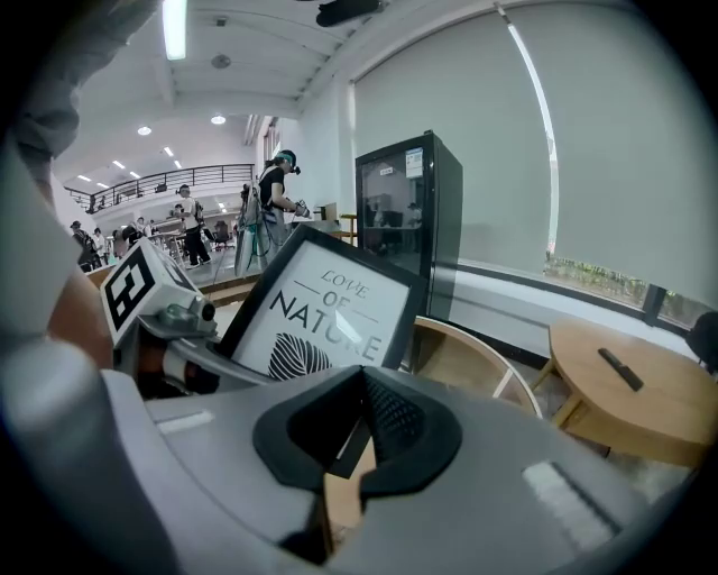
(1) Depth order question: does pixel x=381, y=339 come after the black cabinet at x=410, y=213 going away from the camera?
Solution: No.
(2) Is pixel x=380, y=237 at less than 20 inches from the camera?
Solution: No.
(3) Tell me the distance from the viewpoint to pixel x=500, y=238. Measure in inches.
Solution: 34 inches.
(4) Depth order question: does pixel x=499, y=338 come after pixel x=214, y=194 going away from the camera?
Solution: No.
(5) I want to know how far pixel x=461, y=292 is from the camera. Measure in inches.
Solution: 38 inches.
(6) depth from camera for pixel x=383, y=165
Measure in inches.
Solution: 23 inches.
